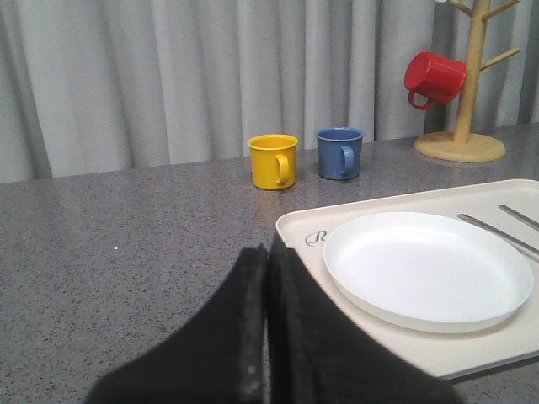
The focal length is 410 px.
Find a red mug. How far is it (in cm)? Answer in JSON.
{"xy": [434, 76], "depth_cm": 68.1}
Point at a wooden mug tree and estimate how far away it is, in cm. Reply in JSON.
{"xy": [459, 145], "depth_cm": 76.1}
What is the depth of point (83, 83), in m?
0.690
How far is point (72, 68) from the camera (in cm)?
67.8
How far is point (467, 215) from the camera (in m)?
0.527
